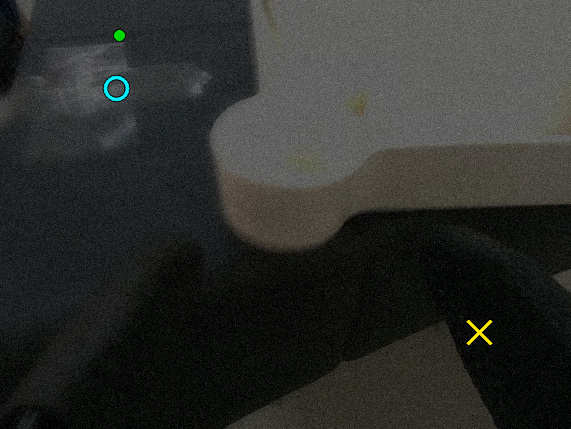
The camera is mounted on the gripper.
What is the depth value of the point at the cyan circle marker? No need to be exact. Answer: 10 inches
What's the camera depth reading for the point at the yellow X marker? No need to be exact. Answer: 3 inches
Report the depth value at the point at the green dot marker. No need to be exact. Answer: 12 inches
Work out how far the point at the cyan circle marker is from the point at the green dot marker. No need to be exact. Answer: 4 inches
